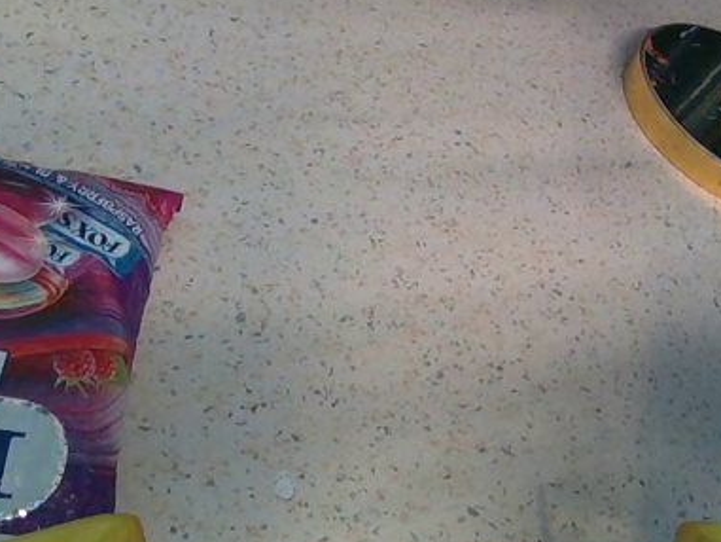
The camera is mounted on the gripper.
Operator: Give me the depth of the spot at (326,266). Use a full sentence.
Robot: Measured from the camera, the spot at (326,266) is 12.8 in away.
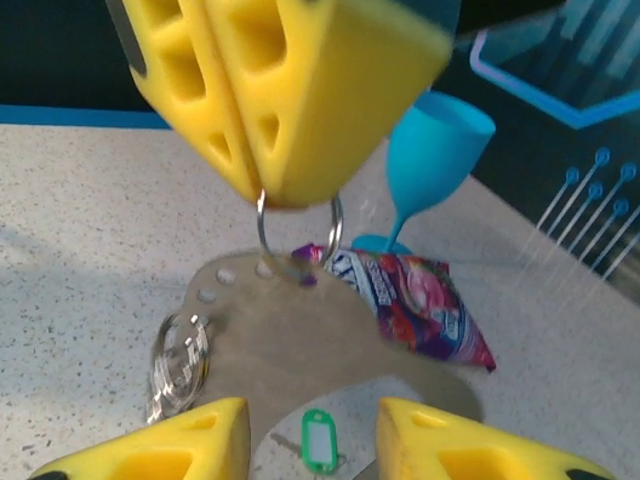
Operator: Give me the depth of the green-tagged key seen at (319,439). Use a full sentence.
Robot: Measured from the camera, the green-tagged key seen at (319,439) is 12.2 in away.
